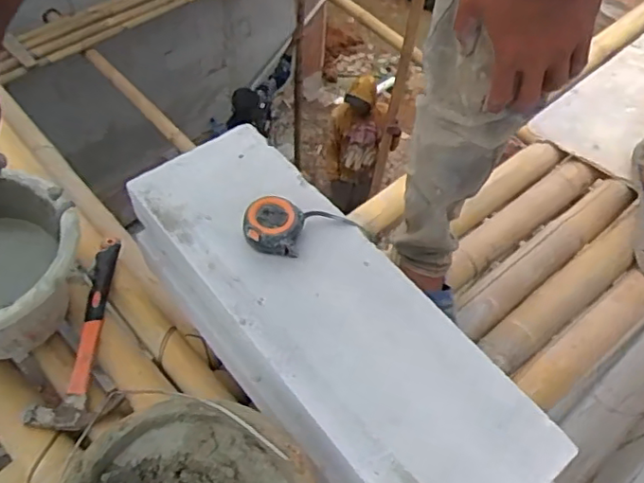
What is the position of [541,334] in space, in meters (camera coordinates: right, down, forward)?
(0.354, 0.150, 0.943)

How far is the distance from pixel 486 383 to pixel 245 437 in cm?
26.6

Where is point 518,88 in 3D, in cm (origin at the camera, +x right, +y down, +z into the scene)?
(18.0, -14.0, 53.3)

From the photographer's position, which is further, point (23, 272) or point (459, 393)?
point (23, 272)

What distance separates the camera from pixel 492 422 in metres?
0.620

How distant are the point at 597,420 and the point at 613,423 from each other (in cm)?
4.5

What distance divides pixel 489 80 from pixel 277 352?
0.358 meters

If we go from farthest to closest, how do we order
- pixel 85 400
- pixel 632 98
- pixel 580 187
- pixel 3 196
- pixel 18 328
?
pixel 632 98 → pixel 580 187 → pixel 3 196 → pixel 85 400 → pixel 18 328

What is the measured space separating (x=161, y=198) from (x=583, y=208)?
0.776 metres

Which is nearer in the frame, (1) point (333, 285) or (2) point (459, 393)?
(2) point (459, 393)

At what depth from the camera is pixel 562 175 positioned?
3.784ft

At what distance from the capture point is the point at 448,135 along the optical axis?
61.7cm

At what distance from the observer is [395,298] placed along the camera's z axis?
0.704 m

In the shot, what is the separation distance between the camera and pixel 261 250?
693mm

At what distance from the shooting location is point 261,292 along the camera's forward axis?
27.37 inches

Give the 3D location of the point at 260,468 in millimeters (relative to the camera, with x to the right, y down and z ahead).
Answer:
(-59, 222, 578)

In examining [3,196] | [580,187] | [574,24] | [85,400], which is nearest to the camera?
[574,24]

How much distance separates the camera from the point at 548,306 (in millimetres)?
987

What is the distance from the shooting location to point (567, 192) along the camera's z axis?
3.737ft

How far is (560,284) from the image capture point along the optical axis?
40.19 inches

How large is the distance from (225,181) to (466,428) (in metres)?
0.426

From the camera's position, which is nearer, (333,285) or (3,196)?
(333,285)

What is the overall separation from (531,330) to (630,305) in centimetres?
20.5
